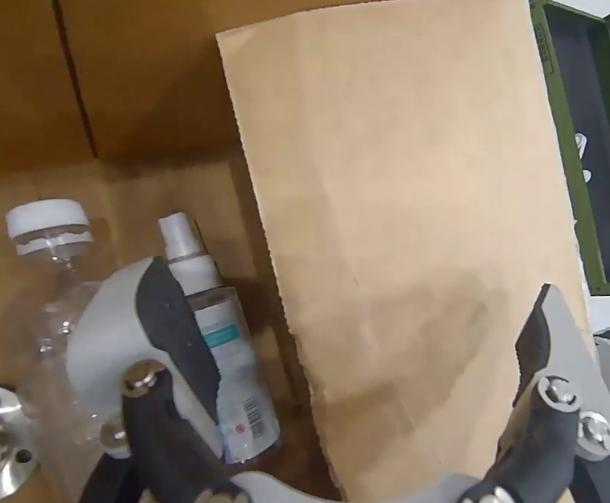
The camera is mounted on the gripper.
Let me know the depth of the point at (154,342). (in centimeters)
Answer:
9 cm.
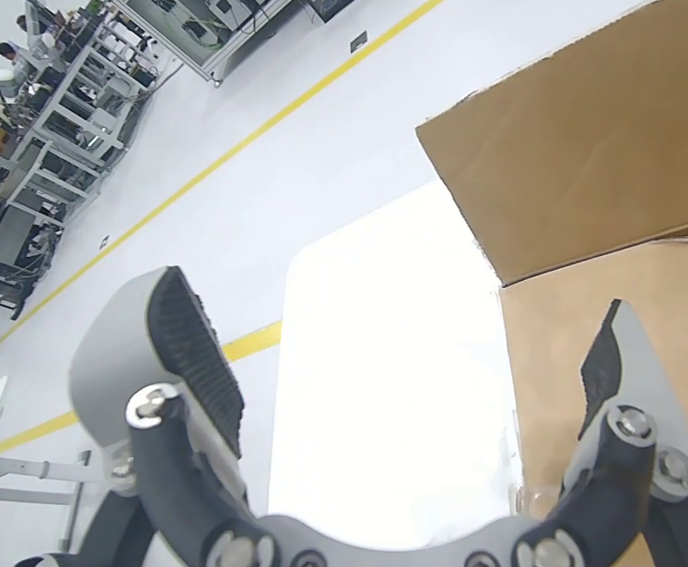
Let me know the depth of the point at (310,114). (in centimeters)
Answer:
228 cm.
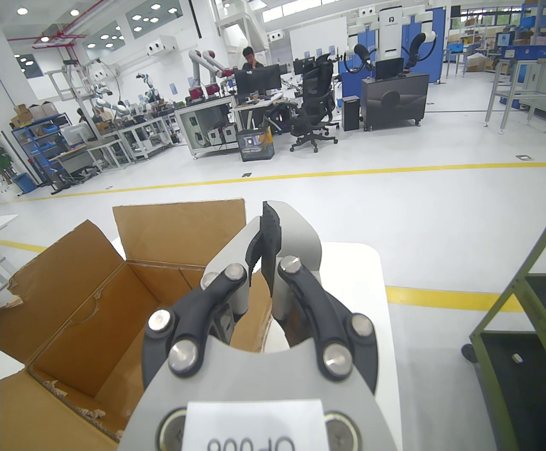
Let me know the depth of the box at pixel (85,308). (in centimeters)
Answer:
36 cm.
